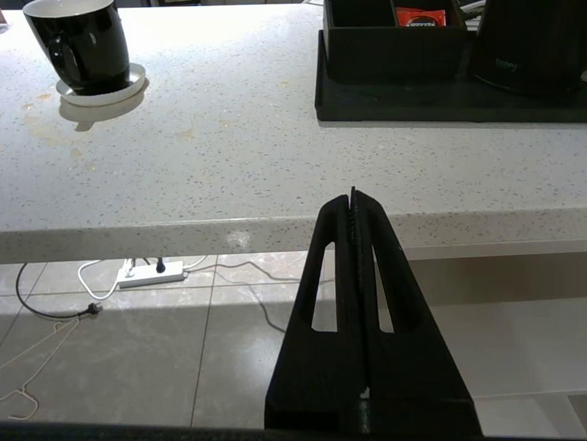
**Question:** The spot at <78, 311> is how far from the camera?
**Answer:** 1362 mm

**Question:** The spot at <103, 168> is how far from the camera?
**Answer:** 376 mm

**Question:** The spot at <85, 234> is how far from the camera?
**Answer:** 317 mm

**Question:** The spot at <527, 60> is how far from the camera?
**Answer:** 415 mm

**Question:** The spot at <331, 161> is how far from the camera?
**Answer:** 365 mm

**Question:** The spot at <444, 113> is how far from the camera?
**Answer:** 394 mm

